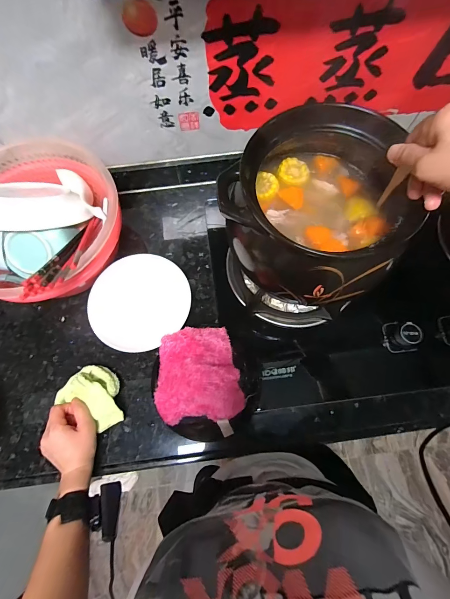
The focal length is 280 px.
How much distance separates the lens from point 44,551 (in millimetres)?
337

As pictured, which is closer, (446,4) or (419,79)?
(446,4)

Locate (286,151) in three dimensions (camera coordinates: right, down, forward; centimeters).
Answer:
(9.9, -23.5, 44.8)

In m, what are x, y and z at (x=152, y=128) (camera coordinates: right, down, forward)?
(-0.134, -0.317, 0.525)

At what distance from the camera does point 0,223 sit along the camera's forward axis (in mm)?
435

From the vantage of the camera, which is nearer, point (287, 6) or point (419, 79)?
point (287, 6)

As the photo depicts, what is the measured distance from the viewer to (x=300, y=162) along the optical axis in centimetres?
45.9

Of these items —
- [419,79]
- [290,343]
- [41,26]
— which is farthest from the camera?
[290,343]

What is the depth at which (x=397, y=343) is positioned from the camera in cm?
50.5

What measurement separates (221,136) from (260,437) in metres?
0.575

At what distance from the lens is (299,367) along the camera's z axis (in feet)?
2.509

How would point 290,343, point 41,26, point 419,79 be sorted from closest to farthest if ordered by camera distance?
point 41,26
point 419,79
point 290,343

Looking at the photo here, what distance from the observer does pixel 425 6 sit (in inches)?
16.02

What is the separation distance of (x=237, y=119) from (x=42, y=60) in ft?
1.015

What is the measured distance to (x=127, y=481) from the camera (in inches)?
43.74

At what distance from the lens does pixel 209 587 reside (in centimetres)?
19.2

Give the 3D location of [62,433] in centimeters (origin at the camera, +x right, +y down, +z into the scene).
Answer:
(-24.7, 20.4, 42.6)

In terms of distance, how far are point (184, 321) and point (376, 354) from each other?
0.512 meters

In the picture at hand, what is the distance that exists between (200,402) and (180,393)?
3.3 centimetres

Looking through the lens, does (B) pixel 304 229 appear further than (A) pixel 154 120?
No

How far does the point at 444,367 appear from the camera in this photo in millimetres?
611

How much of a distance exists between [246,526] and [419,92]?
0.711m

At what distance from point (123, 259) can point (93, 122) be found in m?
0.247
